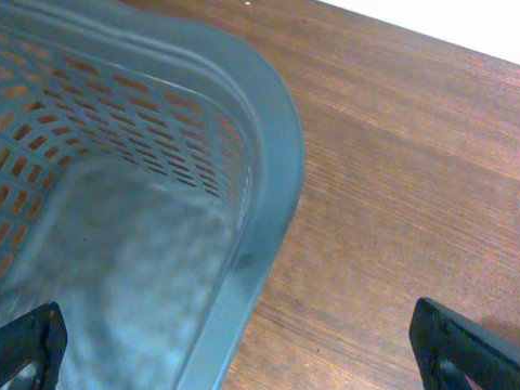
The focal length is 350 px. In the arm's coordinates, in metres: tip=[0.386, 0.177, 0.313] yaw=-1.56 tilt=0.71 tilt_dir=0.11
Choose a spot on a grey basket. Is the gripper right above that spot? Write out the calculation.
Grey basket: at (99, 130)
Where the gripper would land: (246, 310)
Offset right in the image ≈ -0.153 m
Offset up in the image ≈ 0.152 m
Image right, in the arm's axes = (cos(yaw), sin(yaw)) = (cos(-1.56), sin(-1.56)) = (0.011, -1.000)
Image up, in the arm's axes = (-sin(yaw), cos(yaw)) = (1.000, 0.011)
Move = offset right · image right + offset up · image up = -0.153 · (0.011, -1.000) + 0.152 · (1.000, 0.011) = (0.150, 0.155) m
New position = tip + move = (0.386, 0.177) + (0.150, 0.155) = (0.536, 0.332) m
Distance to move = √(0.150² + 0.155²) = 0.216 m
Lined up (within 0.02 m)? 0.216 ≥ 0.02, so no
